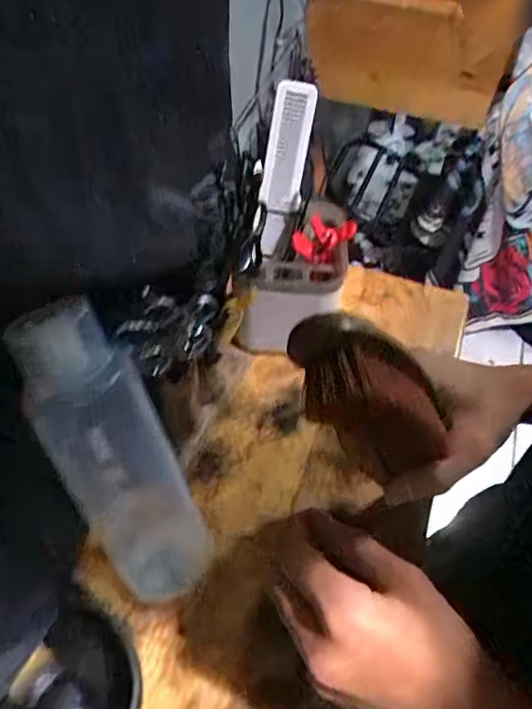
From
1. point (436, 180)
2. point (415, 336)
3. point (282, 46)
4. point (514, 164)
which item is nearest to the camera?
point (415, 336)

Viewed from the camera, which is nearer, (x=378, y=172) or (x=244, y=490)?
(x=244, y=490)

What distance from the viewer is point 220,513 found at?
0.411 m

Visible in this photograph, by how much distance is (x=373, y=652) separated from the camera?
0.236 metres

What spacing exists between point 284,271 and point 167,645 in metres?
0.277

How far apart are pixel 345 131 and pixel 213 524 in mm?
1621

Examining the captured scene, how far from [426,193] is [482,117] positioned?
0.744 m

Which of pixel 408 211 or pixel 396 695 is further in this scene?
pixel 408 211

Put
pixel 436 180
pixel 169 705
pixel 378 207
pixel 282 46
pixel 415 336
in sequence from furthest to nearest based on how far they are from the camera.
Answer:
1. pixel 436 180
2. pixel 378 207
3. pixel 282 46
4. pixel 415 336
5. pixel 169 705

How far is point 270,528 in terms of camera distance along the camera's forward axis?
405mm

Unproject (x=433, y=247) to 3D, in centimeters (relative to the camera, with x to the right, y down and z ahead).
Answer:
(46.9, -30.2, 154.2)

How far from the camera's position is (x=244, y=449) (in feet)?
1.460

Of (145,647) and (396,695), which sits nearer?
(396,695)

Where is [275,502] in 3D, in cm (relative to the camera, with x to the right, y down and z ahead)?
(0.8, 11.3, 42.0)

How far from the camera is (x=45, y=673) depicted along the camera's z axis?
0.322m

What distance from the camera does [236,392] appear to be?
18.44 inches

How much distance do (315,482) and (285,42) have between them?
2.413 ft

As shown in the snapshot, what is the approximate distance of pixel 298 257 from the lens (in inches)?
17.22

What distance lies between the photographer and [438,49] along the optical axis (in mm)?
1040

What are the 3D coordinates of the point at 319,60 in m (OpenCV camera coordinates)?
(0.086, -0.475, 0.887)

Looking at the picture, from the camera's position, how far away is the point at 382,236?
5.848 feet

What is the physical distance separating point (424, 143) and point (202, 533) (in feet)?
6.604

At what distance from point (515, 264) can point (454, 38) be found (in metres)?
0.583
